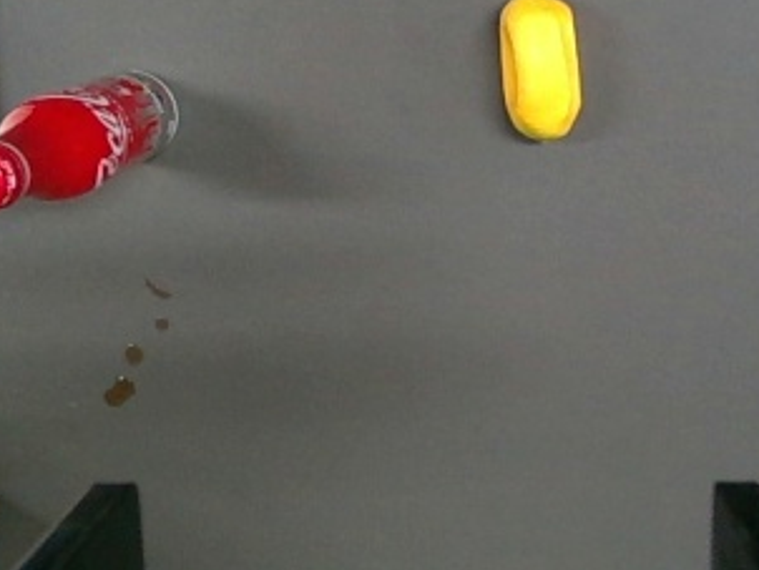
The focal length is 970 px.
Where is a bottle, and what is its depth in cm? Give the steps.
Location: (59, 144)
Endpoints: (46, 97), (72, 194)
Apparent span = √((72 - 46)² + (194 - 97)²) = 100 px
True span ≈ 4.8 cm
Depth = focal length · true span / apparent span = 970 · 4.8 / 100 = 46.6 cm
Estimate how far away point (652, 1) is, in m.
0.563
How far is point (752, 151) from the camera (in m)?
0.582
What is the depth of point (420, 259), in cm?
59.3
